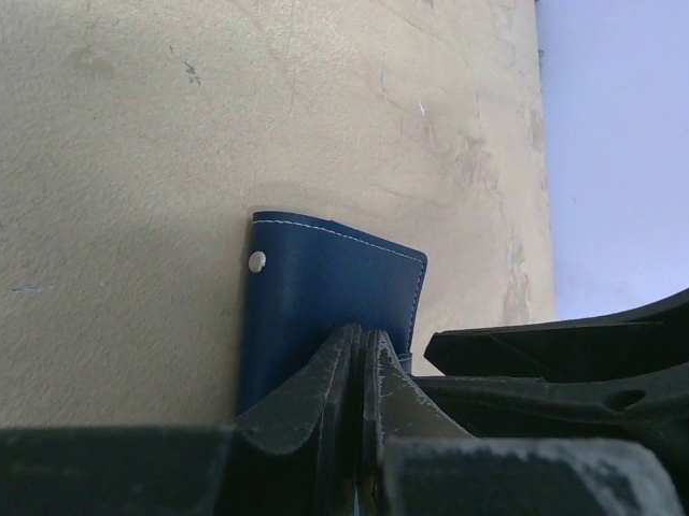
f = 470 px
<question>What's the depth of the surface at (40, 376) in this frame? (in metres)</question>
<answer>0.106 metres</answer>
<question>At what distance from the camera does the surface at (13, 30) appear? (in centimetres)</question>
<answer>10.3 centimetres</answer>
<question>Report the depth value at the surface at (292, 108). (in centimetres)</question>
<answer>17.0 centimetres</answer>
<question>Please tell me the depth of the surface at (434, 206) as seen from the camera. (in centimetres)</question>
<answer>26.2 centimetres</answer>
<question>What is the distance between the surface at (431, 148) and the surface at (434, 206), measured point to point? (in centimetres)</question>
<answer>3.3 centimetres</answer>
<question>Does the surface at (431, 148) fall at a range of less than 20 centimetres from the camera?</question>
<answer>nope</answer>
